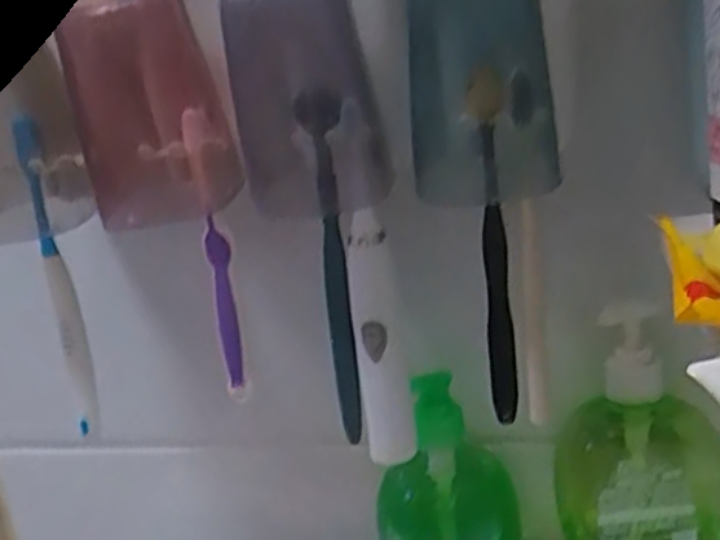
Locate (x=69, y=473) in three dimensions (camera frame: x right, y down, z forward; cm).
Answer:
(-20.4, 14.3, 59.0)

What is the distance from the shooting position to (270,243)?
45.2 centimetres

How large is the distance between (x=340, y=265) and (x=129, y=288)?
0.637ft

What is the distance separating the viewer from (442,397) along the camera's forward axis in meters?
0.484

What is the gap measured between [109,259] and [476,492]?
275mm

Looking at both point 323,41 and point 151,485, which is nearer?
point 323,41

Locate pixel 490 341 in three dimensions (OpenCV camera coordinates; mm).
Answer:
(66, 36, 419)

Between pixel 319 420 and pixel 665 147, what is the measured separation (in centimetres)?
27.0

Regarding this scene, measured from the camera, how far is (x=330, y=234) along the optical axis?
0.412 meters

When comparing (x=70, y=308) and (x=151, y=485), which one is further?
(x=151, y=485)

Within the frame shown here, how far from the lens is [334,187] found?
1.315 ft

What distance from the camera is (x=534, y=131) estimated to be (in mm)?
367

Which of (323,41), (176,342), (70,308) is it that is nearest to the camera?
(323,41)

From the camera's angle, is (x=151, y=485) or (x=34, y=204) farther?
(x=151, y=485)

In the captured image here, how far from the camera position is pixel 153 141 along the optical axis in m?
0.404

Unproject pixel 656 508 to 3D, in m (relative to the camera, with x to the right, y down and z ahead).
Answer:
(0.165, 0.133, 0.457)

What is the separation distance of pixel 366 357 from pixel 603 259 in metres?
0.189

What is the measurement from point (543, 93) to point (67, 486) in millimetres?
436

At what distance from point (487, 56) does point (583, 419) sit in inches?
9.03

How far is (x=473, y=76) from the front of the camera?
1.236ft

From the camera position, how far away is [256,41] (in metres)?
0.398

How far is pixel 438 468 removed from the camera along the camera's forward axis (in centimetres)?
49.7

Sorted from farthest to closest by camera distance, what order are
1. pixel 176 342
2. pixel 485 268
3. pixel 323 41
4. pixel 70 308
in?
pixel 176 342
pixel 70 308
pixel 485 268
pixel 323 41
